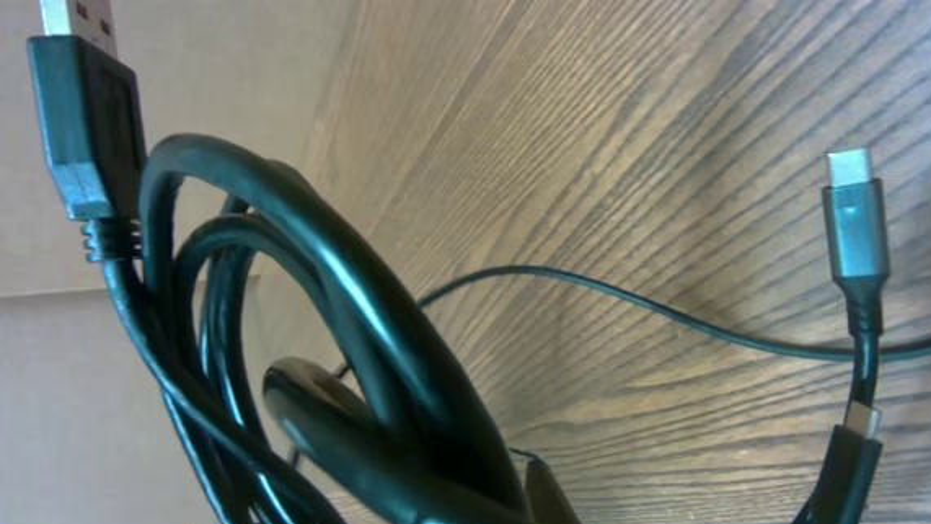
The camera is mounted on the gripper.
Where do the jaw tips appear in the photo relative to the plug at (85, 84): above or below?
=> Below.
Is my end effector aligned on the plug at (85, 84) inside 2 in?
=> No.
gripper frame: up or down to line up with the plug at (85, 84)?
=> Up.
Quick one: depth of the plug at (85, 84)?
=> Approximately 5.6 in.
